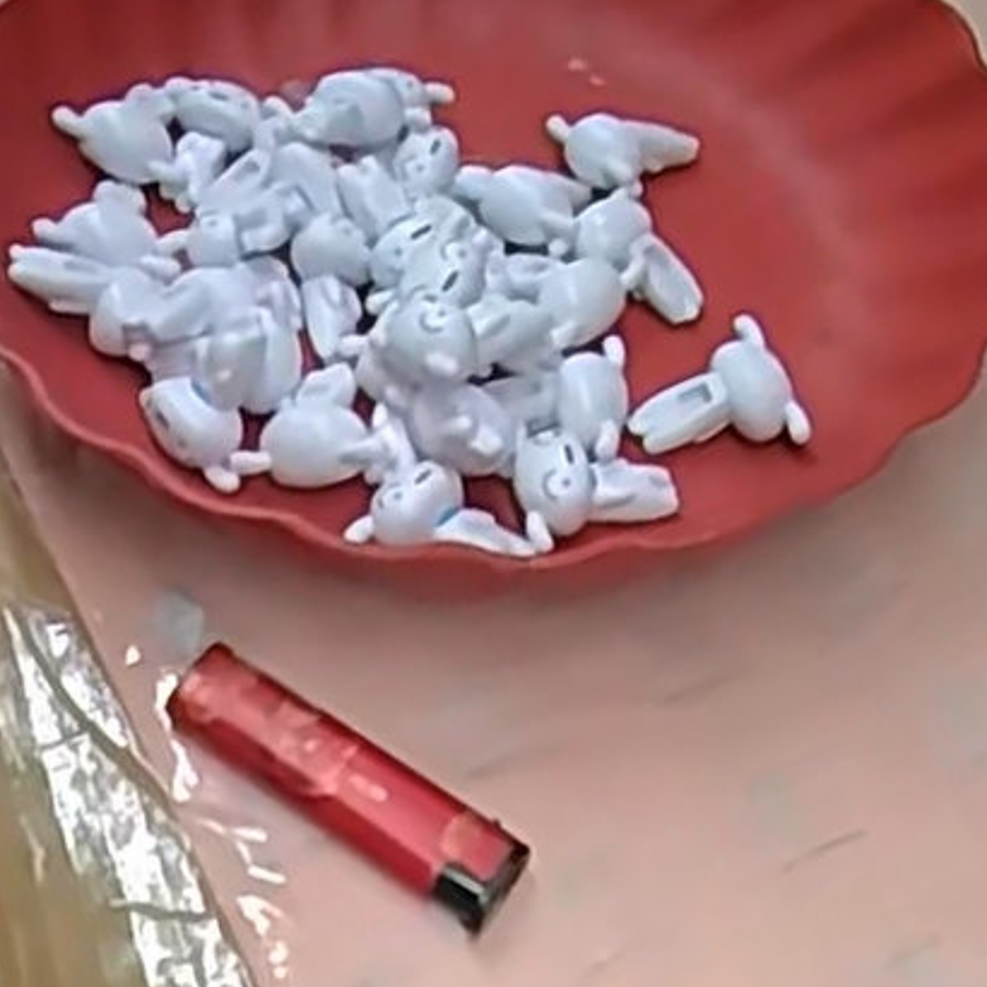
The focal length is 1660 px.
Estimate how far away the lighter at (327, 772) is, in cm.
32.0
